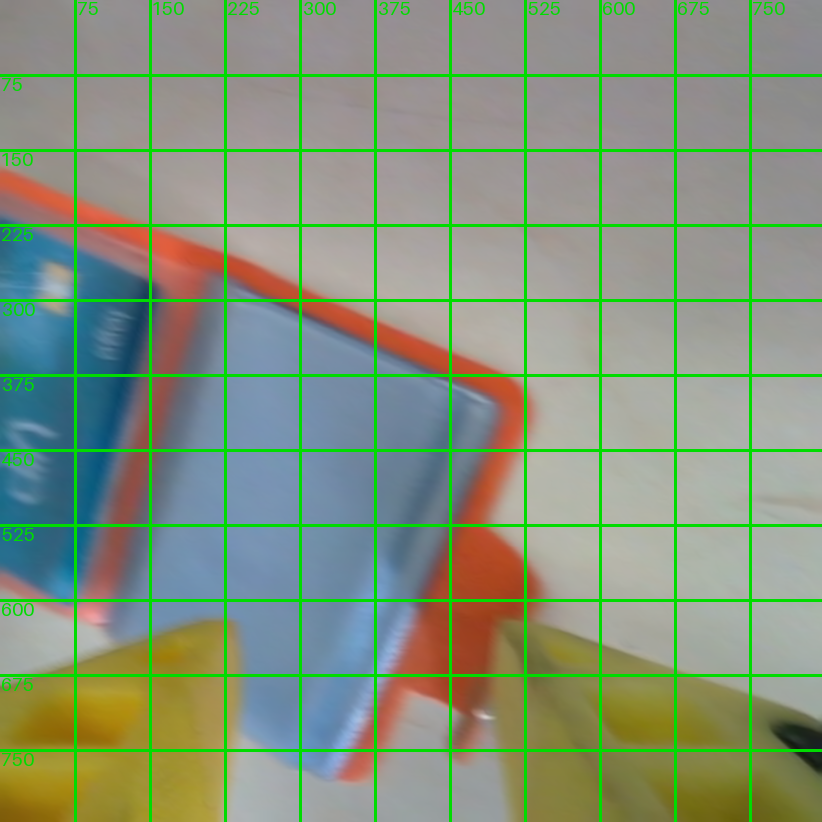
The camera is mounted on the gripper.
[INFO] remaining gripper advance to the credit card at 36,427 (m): 0.073
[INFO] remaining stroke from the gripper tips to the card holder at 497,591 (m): 0.037
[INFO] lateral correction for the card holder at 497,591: right
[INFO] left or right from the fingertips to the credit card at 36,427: left
